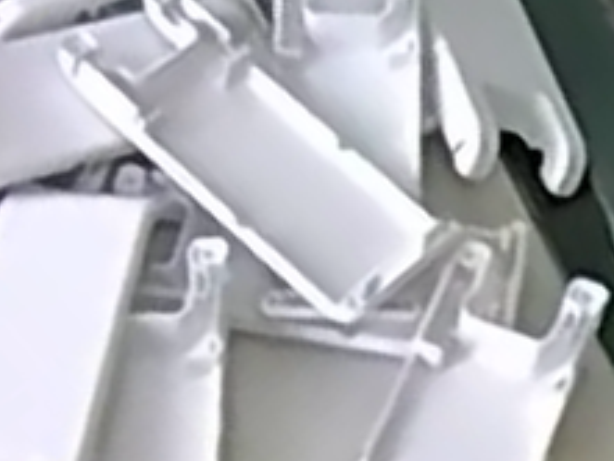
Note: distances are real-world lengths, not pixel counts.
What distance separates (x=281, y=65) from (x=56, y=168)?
0.220 feet

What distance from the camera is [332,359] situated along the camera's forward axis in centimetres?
46.0

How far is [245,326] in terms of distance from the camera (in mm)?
461

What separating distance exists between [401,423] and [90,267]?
0.269ft

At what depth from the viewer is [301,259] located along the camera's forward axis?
1.479ft

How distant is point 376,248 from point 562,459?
0.216 ft

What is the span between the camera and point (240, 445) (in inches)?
17.46

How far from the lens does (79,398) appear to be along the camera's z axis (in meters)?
0.428

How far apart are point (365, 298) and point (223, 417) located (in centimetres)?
4.3

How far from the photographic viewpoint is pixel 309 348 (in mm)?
462

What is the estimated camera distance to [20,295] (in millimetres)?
452

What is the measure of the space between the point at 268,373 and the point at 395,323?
0.110ft

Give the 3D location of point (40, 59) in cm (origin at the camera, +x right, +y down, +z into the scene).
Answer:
(-6.8, -4.4, 48.1)

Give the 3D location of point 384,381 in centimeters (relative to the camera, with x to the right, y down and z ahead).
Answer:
(1.9, 3.6, 45.4)

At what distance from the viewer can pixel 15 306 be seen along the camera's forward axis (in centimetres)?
45.0

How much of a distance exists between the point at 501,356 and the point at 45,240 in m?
0.113

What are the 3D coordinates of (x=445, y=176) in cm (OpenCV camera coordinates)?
(3.6, -1.4, 49.0)

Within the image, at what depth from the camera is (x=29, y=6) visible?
0.485 meters
